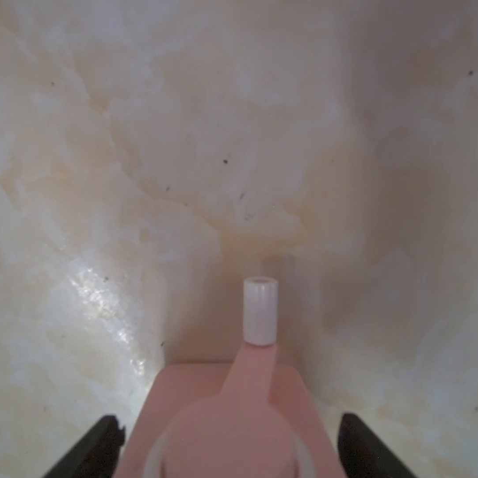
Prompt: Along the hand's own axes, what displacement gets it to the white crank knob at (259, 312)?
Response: 11mm right / 28mm up / 20mm forward

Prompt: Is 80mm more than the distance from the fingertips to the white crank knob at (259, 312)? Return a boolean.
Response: True

